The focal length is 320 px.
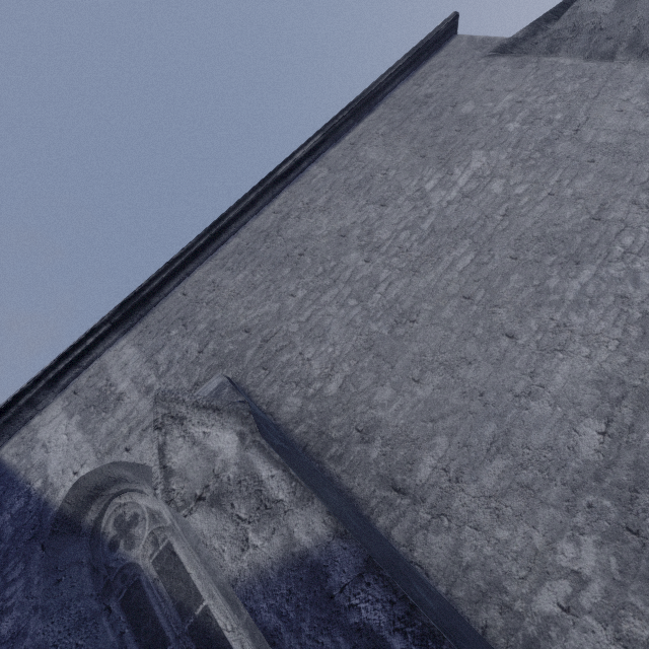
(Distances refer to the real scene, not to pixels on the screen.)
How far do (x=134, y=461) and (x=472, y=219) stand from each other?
4270 millimetres

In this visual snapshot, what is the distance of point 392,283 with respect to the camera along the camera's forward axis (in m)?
3.42

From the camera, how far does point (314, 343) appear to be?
10.8 ft

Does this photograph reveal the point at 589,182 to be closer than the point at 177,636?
No

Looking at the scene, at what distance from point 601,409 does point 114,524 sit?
4.37 meters

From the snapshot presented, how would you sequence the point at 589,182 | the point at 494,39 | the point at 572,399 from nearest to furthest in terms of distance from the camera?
the point at 572,399 → the point at 589,182 → the point at 494,39

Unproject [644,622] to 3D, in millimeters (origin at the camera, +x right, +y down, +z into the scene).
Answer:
(1832, 1704, 1858)

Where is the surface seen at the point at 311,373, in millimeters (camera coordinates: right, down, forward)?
(-122, 473, 3119)

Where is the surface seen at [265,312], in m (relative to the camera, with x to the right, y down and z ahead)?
(-0.66, -0.13, 3.62)

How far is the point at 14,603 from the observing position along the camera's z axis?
271cm

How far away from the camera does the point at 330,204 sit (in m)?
4.27

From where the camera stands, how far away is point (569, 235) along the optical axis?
3.21 metres

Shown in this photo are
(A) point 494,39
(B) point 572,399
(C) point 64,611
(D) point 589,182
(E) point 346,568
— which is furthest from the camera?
(A) point 494,39

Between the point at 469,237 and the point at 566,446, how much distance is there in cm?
215

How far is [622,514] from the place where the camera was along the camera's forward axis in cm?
211

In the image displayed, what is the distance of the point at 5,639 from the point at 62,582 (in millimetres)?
458

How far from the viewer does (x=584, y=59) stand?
14.9 ft

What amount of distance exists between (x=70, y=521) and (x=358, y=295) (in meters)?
3.52

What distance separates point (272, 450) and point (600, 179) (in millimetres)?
4272

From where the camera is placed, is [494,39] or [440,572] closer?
[440,572]

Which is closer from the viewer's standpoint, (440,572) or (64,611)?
(440,572)

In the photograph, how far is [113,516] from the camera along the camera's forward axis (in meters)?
3.18

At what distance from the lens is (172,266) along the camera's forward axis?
411 centimetres
